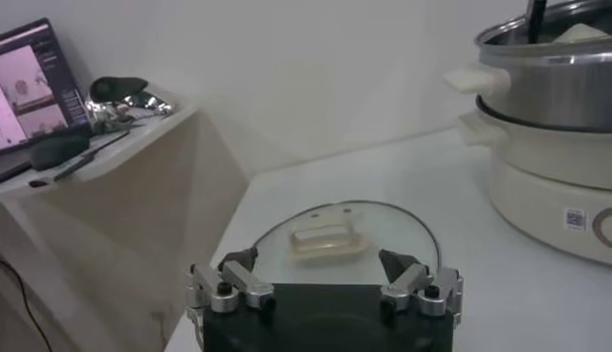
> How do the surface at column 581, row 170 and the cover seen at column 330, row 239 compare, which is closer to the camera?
the surface at column 581, row 170
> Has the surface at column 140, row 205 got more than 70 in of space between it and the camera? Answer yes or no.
no
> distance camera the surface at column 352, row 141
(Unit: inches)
roughly 28.7 in
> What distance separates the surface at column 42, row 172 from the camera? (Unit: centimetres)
roughly 50.3 cm
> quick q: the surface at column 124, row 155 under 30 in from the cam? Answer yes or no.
yes
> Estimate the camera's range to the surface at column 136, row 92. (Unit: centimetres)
roughly 66.1 cm
